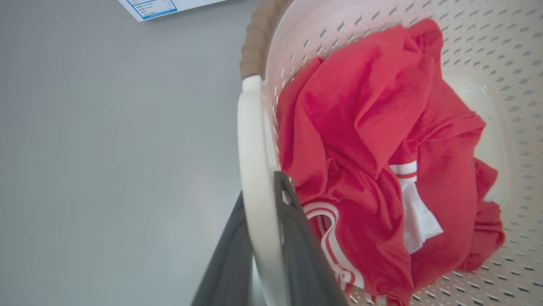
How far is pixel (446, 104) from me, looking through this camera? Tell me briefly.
The camera is 13.7 cm from pixel (446, 104).
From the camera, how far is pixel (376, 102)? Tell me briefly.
13.4 cm from the camera.
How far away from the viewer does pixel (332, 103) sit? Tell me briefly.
Approximately 13.6 cm.
